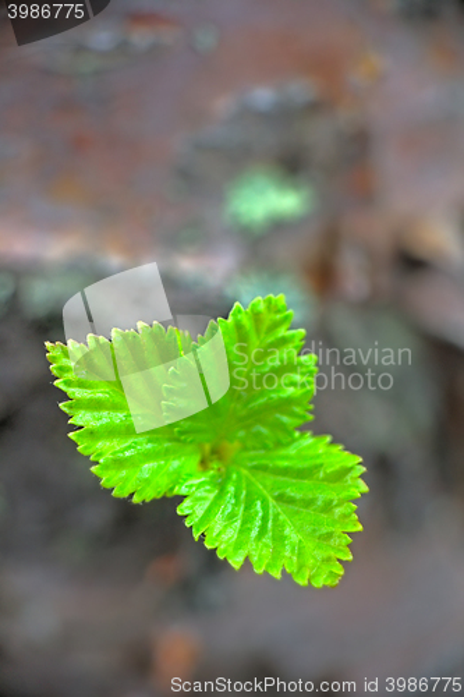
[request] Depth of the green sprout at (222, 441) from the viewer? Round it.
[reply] ~0.08 m
